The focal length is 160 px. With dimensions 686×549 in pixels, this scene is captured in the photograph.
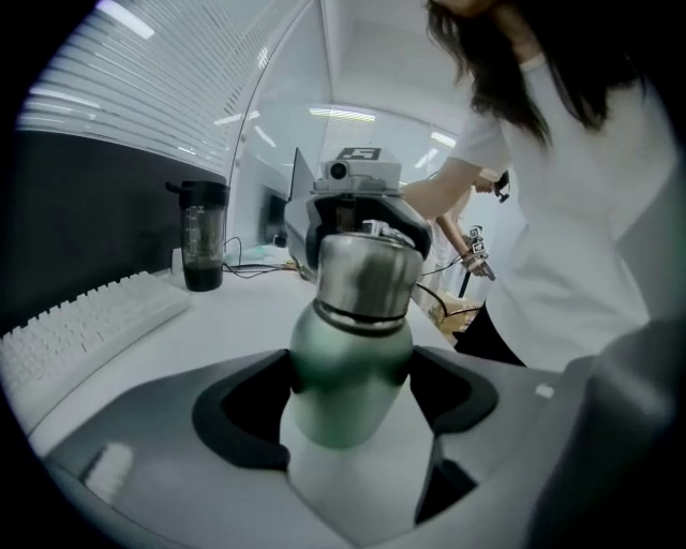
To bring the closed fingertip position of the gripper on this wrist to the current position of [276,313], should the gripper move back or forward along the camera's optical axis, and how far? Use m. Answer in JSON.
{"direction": "forward", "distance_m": 0.122}

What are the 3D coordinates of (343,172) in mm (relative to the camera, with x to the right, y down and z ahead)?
(-1, -104, 151)

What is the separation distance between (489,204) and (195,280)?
2.68 metres

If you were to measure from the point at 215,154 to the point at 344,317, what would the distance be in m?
0.57

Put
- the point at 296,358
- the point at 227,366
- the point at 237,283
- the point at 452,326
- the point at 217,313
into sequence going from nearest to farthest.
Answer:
the point at 227,366
the point at 296,358
the point at 217,313
the point at 237,283
the point at 452,326

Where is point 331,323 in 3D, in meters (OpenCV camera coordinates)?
(-0.007, 0.027, 0.083)

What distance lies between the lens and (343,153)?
171 mm

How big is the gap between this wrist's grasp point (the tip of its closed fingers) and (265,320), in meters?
0.16

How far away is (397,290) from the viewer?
3.15 inches

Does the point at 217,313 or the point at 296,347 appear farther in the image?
the point at 217,313

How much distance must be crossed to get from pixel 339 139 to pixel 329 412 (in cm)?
203.6

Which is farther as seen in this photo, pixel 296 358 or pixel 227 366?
pixel 296 358

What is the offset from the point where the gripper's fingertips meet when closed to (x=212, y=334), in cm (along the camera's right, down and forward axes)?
(-16.5, 2.1, 4.4)

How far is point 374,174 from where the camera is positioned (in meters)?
0.16

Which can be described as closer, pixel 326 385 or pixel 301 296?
pixel 326 385

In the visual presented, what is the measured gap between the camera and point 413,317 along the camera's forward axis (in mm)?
286

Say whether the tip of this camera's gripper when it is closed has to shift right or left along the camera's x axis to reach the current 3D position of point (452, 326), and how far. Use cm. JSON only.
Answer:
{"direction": "right", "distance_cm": 106.1}

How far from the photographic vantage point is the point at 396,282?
7.8 centimetres

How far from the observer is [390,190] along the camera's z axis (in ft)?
0.55

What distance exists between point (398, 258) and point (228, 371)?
3.97 inches

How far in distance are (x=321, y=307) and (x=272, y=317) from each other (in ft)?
0.54

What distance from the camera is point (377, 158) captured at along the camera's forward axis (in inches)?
6.21

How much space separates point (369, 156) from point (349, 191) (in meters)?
0.06

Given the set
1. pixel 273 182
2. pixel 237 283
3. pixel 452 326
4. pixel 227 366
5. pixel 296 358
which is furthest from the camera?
pixel 452 326

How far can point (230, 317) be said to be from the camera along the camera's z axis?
0.632 feet

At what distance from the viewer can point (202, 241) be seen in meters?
0.21

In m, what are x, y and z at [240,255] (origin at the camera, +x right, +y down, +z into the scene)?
(-0.279, -0.044, 0.388)
